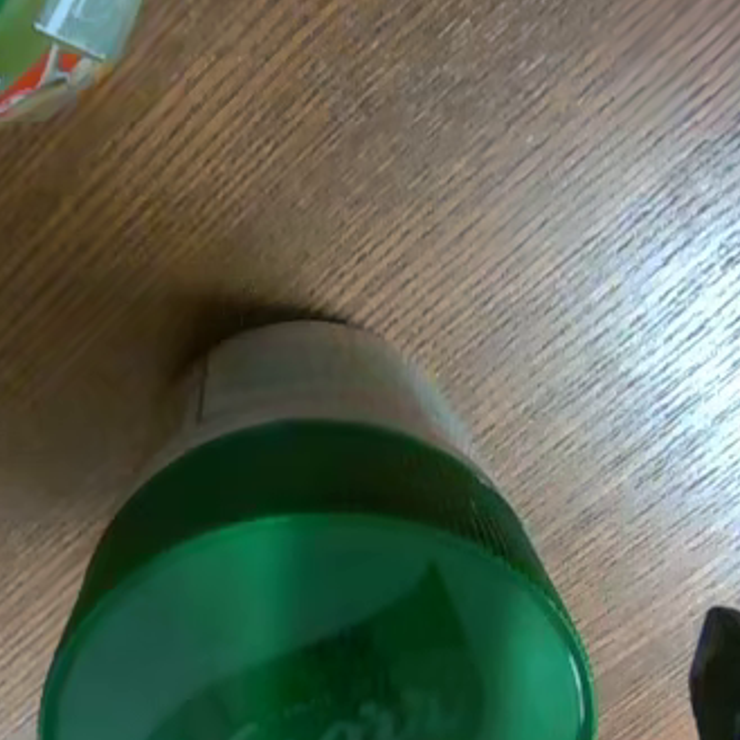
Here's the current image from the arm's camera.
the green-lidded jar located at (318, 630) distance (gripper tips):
17 mm
